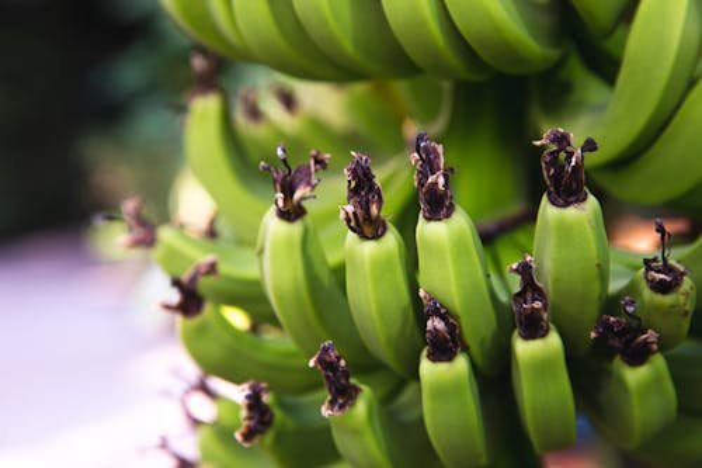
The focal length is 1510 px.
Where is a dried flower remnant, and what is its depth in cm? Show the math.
Position in the image: (362, 200)
Endpoints: (357, 153), (368, 238)
Span in pixels = sqrt((368 - 357)**2 + (238 - 153)**2) = 86 px
Physical span ~ 4.0 cm
Depth = focal length * physical span / span in pixels = 1510 * 4.0 / 86 = 70.2 cm
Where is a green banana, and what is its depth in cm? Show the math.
Position in the image: (457, 260)
Endpoints: (417, 137), (493, 373)
Span in pixels = sqrt((493 - 417)**2 + (373 - 137)**2) = 248 px
Physical span ~ 11.9 cm
Depth = focal length * physical span / span in pixels = 1510 * 11.9 / 248 = 72.5 cm
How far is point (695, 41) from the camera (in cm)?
73.2
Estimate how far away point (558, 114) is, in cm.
83.6
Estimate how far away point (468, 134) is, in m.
0.880
